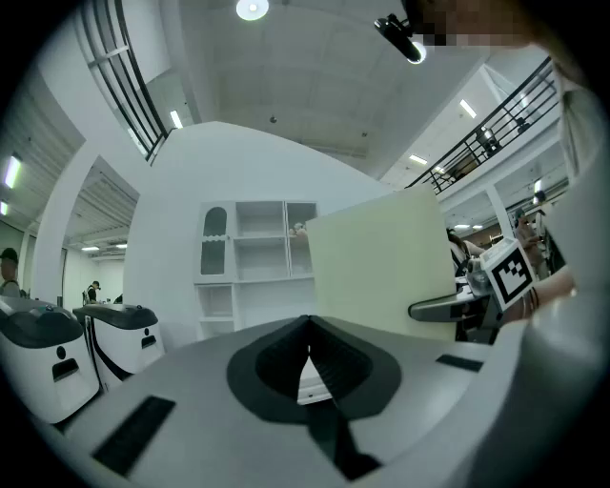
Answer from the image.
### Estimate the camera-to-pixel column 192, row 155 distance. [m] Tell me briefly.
Pixel column 192, row 155 sits about 1.35 m away.

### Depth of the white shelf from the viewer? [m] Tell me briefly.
1.20 m or so.

